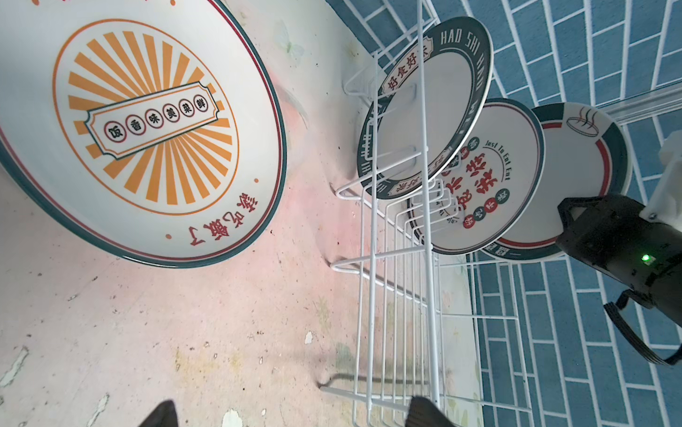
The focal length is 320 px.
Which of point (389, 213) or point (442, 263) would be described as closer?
point (389, 213)

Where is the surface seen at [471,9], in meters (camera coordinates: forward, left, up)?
(0.507, -0.181, 0.274)

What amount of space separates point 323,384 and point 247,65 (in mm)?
283

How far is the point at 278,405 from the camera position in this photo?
0.250m

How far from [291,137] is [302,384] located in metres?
0.223

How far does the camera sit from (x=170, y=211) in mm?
203

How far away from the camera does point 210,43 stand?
25.0 cm

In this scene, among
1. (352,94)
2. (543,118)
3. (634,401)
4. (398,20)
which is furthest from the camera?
(634,401)

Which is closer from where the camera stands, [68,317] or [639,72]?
[68,317]

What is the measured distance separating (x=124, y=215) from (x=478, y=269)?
76.9 centimetres

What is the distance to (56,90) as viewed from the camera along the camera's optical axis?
0.161 meters

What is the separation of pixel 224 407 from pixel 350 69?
0.414 meters

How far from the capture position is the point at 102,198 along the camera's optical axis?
0.168 m

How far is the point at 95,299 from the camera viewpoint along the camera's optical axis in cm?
15.7

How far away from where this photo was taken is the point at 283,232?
0.294 metres

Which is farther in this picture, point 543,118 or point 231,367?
point 543,118

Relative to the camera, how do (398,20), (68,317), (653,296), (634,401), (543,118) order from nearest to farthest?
(68,317) < (653,296) < (543,118) < (398,20) < (634,401)

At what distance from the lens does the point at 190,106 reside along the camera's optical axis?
0.233 metres

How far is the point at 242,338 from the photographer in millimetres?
233

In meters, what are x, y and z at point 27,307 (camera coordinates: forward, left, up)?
(0.132, 0.155, -0.043)

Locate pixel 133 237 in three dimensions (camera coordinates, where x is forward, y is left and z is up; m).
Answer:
(0.172, 0.125, -0.013)

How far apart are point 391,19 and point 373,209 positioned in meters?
0.332

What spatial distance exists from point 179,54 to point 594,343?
0.805m
